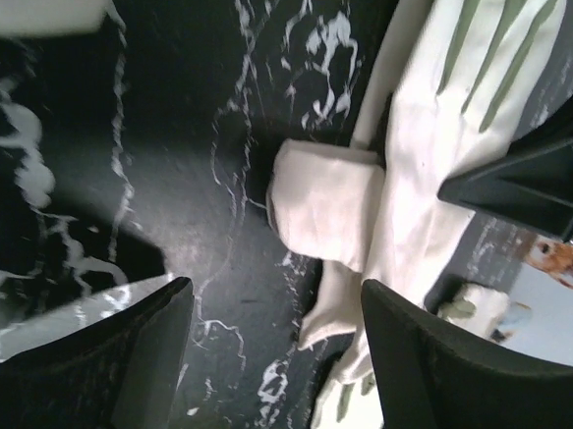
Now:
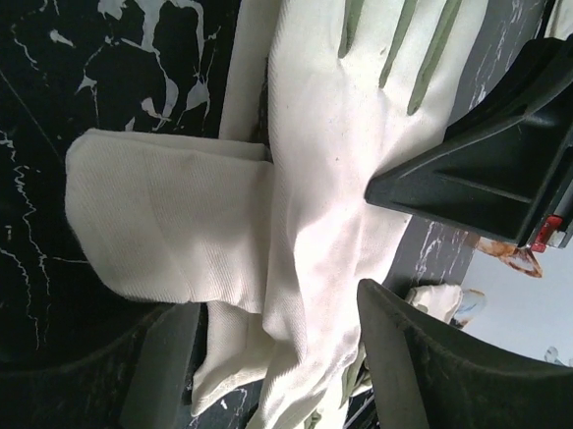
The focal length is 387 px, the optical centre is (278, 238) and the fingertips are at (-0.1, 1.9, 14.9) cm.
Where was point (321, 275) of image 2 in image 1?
[401, 252]
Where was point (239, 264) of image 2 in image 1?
[353, 236]
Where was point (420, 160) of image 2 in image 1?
[485, 168]
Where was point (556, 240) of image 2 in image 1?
out of view
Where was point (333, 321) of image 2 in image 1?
[406, 290]
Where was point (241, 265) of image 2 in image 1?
[354, 237]
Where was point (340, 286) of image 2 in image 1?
[413, 263]
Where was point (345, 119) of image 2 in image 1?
[433, 137]
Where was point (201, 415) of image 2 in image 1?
[299, 351]
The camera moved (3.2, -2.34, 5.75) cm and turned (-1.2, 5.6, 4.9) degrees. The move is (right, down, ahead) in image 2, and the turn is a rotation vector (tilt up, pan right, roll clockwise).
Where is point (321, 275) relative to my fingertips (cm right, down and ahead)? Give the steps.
Same point in image 1: (401, 252)
Lens distortion: small
Without the rotation = (401, 252) rotated by (1.2, -5.6, -4.9) degrees = (361, 235)
Parallax in x = 361 - 321 = 40 px
Pixels from centre = 361 - 278 = 83 px
Depth = (focal length * move right - pixels from centre * move ahead) / parallax = (387 * 3.2 - 83 * 5.75) / 40 = (1238.4 - 477.25) / 40 = 761.15 / 40 = 19.0 cm
Right of the camera = (x - centre x) * depth / focal length = (321 - 278) * 19.0 / 387 = 2.1 cm
Down from the camera = (y - centre y) * depth / focal length = (275 - 238) * 19.0 / 387 = 1.8 cm
From the fingertips = (right, down, depth) - fingertips = (2.1, 1.8, 19.0) - (-0.1, 1.9, 14.9) = (2.2, -0.1, 4.1) cm
Would closing now pinch that exact spot? no
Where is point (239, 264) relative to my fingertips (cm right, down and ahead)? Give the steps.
Same point in image 1: (353, 236)
Lens distortion: small
Without the rotation = (353, 236) rotated by (1.2, -5.6, -4.9) degrees = (314, 223)
Parallax in x = 314 - 239 = 75 px
Pixels from centre = 314 - 278 = 36 px
Depth = (focal length * move right - pixels from centre * move ahead) / parallax = (387 * 3.2 - 36 * 5.75) / 75 = (1238.4 - 207) / 75 = 1031.4 / 75 = 13.8 cm
Right of the camera = (x - centre x) * depth / focal length = (239 - 278) * 13.8 / 387 = -1.4 cm
Down from the camera = (y - centre y) * depth / focal length = (264 - 238) * 13.8 / 387 = 0.9 cm
From the fingertips = (right, down, depth) - fingertips = (-1.4, 0.9, 13.8) - (-0.1, 1.9, 14.9) = (-1.3, -1.0, -1.1) cm
Would closing now pinch that exact spot? maybe
